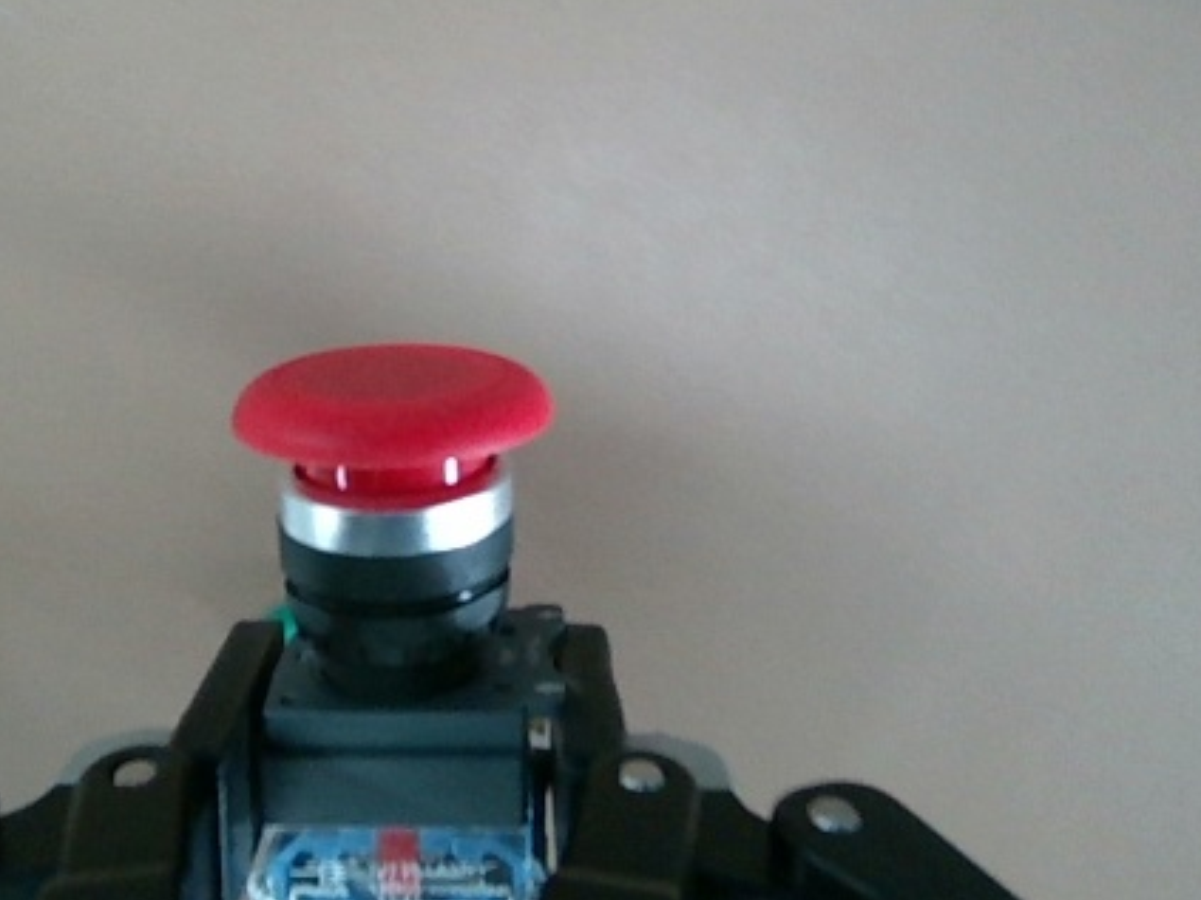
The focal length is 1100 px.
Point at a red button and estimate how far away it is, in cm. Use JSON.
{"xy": [393, 407], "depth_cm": 13.3}
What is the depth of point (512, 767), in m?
0.13
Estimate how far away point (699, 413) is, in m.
0.42
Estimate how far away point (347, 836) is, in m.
0.13
